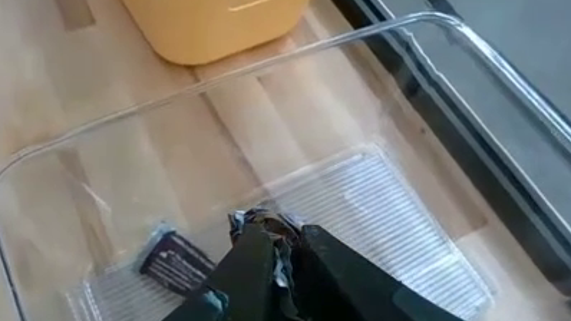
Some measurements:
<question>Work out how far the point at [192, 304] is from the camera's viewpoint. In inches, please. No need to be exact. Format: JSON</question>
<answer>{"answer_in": 3}</answer>
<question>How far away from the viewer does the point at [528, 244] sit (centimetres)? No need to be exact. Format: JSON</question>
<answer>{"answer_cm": 30}</answer>
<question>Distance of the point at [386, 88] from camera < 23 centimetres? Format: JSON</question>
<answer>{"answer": false}</answer>
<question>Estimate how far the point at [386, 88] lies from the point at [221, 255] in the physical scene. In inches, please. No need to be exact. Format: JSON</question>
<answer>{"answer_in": 7}</answer>
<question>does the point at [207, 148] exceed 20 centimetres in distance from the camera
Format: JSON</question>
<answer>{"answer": true}</answer>
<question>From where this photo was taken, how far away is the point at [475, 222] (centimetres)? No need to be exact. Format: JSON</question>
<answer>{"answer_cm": 30}</answer>
